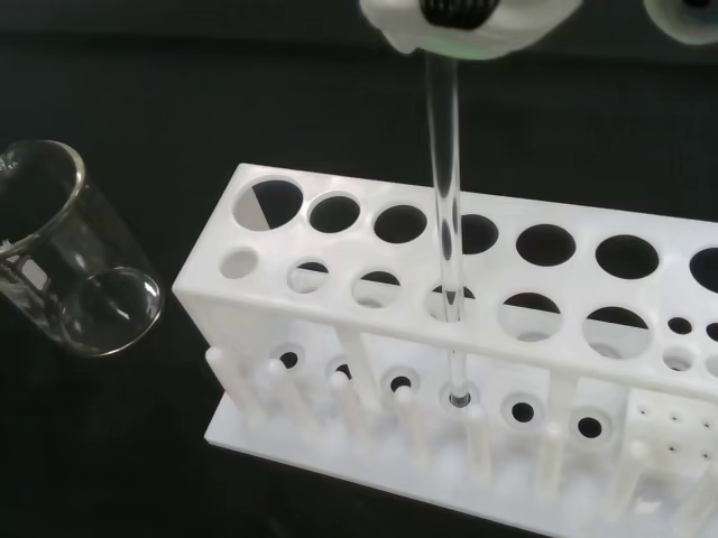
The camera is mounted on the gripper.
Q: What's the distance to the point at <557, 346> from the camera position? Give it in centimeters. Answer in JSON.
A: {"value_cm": 23.3}
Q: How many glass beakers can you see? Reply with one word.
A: One
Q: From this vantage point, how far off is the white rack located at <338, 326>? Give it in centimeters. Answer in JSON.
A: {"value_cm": 26.1}
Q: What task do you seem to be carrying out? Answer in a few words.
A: Handling a glass rod at a rack
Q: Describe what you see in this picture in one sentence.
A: A clear glass rod or tube stands upright through a hole in a white plastic test tube rack, with an empty glass beaker to the left on a dark surface.
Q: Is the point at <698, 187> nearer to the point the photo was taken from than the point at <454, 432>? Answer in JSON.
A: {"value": false}
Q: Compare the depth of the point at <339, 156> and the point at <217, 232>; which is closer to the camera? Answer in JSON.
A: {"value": "point at <217, 232>"}
